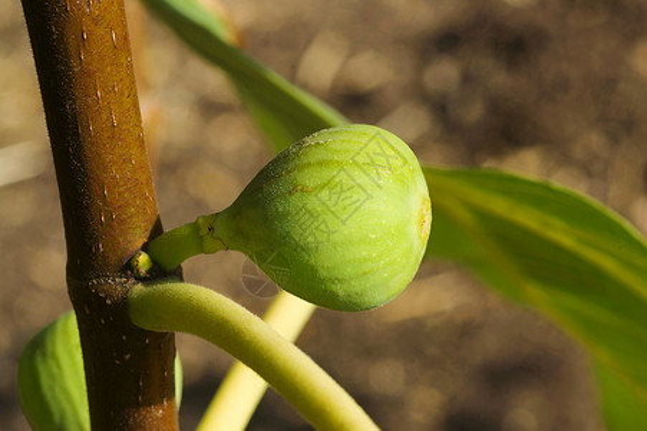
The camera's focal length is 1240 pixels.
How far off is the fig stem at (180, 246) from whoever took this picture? Looks like 20.4cm.
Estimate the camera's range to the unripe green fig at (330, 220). 18.9cm, roughly.
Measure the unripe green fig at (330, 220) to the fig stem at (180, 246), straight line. I get 2.9cm.
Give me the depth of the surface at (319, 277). 19.1cm.
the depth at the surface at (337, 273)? I'd estimate 19.2cm.
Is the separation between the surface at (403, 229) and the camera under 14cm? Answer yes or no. no
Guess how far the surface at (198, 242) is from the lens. Maybe 20.2cm.
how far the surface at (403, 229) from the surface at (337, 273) The distance is about 1.4cm.
